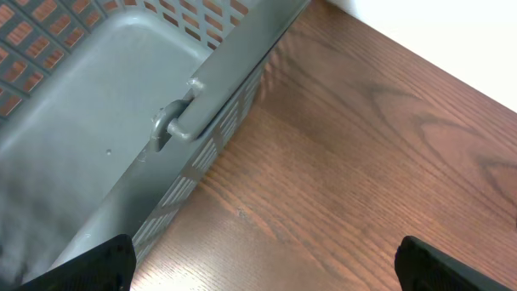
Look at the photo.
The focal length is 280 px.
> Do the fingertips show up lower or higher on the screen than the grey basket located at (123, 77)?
lower
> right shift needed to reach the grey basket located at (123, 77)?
no
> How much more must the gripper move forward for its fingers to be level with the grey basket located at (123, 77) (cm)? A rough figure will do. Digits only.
32
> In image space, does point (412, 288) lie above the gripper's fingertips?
no
